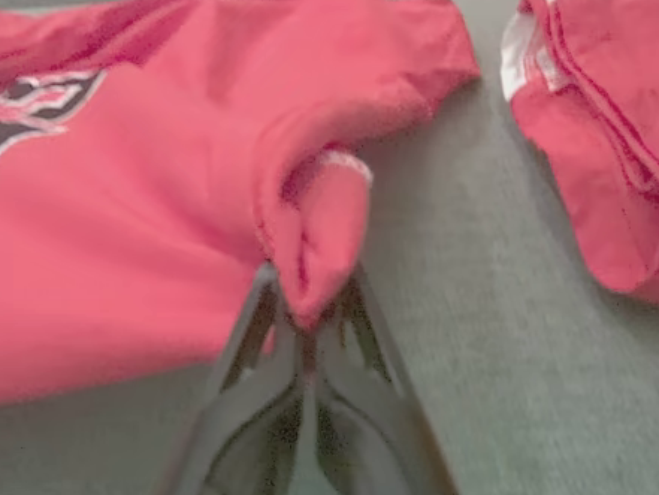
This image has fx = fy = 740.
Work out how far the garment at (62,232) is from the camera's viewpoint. Approximately 17.9 cm.
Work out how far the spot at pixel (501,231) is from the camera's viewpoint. Approximately 24.8 cm.
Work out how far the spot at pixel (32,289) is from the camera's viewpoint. Approximately 16.6 cm.
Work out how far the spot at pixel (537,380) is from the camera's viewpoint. Approximately 20.9 cm.
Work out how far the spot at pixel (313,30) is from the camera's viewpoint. Approximately 28.8 cm.
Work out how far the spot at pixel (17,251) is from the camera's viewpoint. Approximately 17.8 cm.
